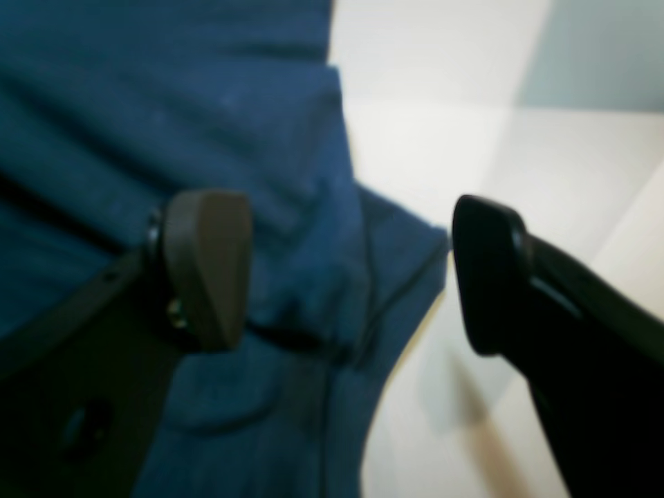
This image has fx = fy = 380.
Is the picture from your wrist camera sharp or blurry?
Somewhat blurry
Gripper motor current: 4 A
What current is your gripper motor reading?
4 A
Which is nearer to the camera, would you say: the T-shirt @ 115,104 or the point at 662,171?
T-shirt @ 115,104
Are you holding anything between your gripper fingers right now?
No, my fingers are open and don't appear to be gripping anything.
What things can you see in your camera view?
I can see dark blue fabric, a white surface and two dark gripper fingers.
